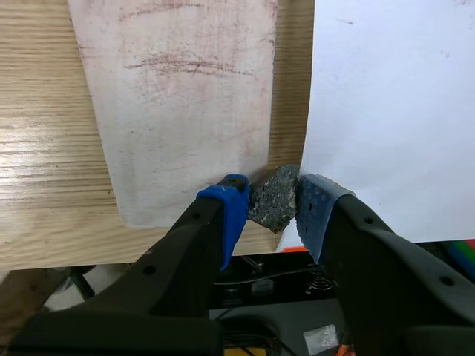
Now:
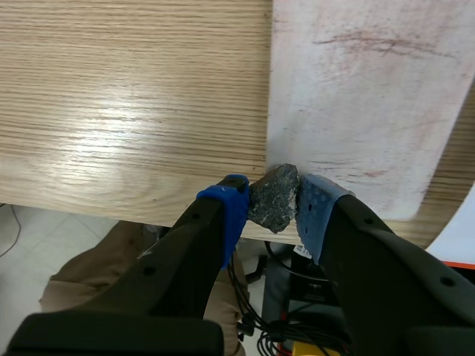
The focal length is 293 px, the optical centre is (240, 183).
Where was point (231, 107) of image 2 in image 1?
[67, 133]
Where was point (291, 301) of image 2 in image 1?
[210, 311]
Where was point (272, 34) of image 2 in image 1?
[82, 60]
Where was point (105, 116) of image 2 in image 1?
out of view
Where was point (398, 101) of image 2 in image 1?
[218, 115]
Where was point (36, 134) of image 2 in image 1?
out of view
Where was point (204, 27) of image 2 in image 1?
[13, 54]
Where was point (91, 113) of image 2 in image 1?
out of view
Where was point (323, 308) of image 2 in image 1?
[243, 311]
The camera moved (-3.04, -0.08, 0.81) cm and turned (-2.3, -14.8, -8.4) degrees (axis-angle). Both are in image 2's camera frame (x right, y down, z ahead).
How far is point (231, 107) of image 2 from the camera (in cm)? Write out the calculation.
Match in image 1: (67, 133)
Lens distortion: small
Corrected for the turn = (67, 133) rotated by (2.3, 14.8, 8.4) degrees = (165, 109)
Parallax in x = 165 − 231 = -66 px
Pixels from centre = 165 − 240 = -75 px
Depth = (focal length × move right − pixels from centre × move ahead) ÷ parallax = (293 × (-3.04) − (-75) × 0.81) ÷ (-66) = (-890.72 − (-60.75)) ÷ (-66) = -829.97 ÷ (-66) = 12.6 cm
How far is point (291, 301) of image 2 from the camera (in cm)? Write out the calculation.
Match in image 1: (210, 311)
Lens distortion: small
Corrected for the turn = (210, 311) rotated by (2.3, 14.8, 8.4) degrees = (268, 297)
Parallax in x = 268 − 291 = -23 px
Pixels from centre = 268 − 240 = 28 px
Depth = (focal length × move right − pixels from centre × move ahead) ÷ parallax = (293 × (-3.04) − 28 × 0.81) ÷ (-23) = (-890.72 − 22.68) ÷ (-23) = -913.4 ÷ (-23) = 39.7 cm
